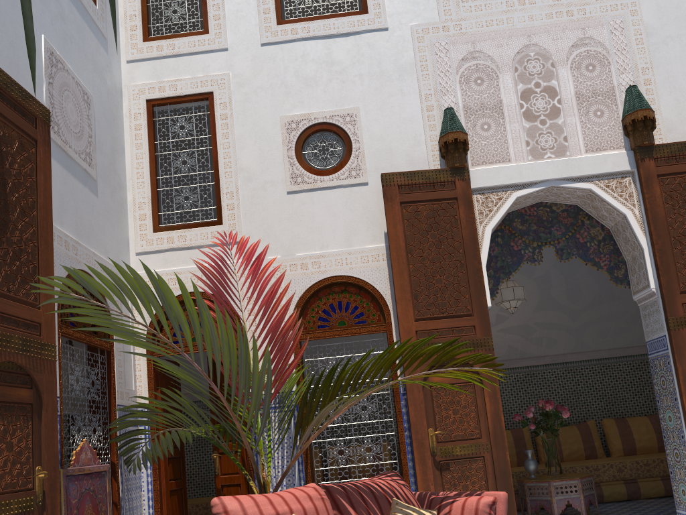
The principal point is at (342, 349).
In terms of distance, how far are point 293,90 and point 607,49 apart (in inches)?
84.5

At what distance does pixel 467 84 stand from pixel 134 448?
319 centimetres

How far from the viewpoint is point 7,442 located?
2258 millimetres

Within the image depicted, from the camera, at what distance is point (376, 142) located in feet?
13.0

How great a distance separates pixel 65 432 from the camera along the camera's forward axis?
20.0ft

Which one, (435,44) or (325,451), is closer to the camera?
(435,44)

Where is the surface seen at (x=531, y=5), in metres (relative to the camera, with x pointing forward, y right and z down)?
(4.05, 1.30, -2.37)

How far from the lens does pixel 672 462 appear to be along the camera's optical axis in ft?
12.3

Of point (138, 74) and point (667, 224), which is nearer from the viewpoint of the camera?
point (667, 224)

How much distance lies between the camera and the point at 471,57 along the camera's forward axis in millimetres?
4010

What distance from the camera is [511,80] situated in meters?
3.97

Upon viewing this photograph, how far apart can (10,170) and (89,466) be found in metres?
1.38

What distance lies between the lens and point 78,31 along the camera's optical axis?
3.49 meters

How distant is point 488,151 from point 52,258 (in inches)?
108

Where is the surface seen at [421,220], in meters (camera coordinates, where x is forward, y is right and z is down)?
(3.77, 0.50, -0.83)

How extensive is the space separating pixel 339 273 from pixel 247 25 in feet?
6.32

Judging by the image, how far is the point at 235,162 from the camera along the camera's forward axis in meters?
3.98

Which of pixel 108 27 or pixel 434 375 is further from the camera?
pixel 108 27

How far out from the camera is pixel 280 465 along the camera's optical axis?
3.67 metres

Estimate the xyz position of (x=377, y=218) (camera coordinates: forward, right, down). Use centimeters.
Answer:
(388, 23, -87)

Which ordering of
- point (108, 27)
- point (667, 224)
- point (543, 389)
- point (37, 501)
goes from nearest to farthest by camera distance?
point (37, 501) < point (667, 224) < point (108, 27) < point (543, 389)

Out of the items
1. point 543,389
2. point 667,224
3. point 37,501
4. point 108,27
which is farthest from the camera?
point 543,389

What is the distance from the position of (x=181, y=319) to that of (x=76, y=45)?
2135 millimetres
